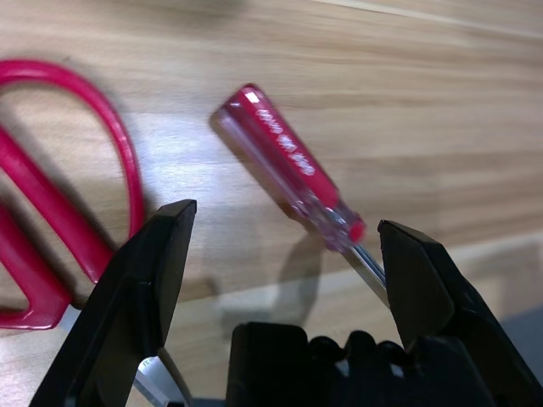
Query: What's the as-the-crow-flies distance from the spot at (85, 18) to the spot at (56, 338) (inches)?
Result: 4.6 inches
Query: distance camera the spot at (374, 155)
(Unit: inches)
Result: 6.3 inches
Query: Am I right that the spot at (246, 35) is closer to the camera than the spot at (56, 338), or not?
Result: no
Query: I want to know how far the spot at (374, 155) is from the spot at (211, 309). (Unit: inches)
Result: 4.0 inches
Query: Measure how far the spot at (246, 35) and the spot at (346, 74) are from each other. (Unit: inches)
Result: 2.0 inches
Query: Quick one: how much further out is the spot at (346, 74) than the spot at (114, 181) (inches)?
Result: 1.2 inches
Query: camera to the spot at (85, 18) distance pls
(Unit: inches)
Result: 4.8 inches
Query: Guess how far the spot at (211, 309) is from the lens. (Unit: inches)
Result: 5.3 inches
